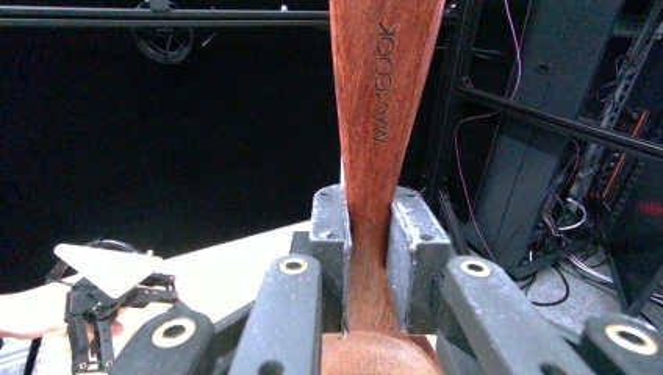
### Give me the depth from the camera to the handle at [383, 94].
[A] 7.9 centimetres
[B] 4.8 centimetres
A

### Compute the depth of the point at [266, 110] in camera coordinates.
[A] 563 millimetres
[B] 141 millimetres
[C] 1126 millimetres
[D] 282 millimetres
C

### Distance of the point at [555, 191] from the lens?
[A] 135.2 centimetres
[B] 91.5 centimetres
A

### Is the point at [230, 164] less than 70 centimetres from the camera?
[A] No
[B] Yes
A

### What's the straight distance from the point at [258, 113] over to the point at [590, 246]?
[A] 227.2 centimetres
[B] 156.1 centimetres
B

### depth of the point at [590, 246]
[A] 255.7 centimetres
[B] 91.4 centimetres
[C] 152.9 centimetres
C

